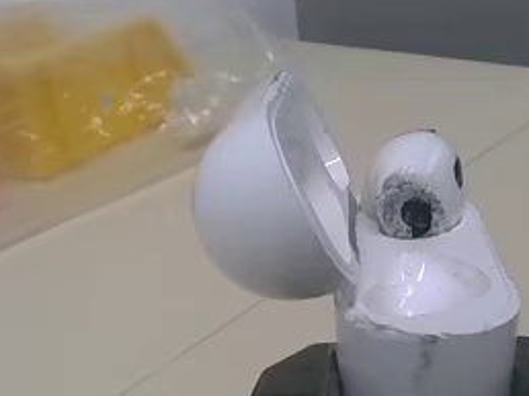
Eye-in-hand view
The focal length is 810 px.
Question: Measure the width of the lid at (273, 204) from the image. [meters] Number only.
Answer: 0.02

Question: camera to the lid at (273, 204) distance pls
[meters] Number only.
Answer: 0.08

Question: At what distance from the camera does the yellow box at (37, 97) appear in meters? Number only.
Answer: 0.47

